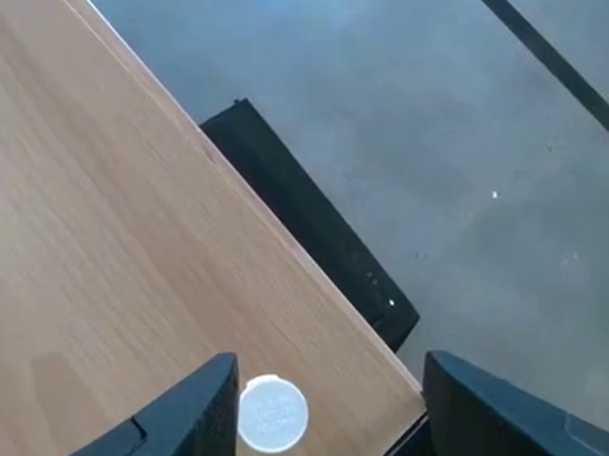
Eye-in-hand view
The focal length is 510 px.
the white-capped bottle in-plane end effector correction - 1.7 cm to the left; 5.3 cm down
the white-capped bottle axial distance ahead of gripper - 6.2 cm
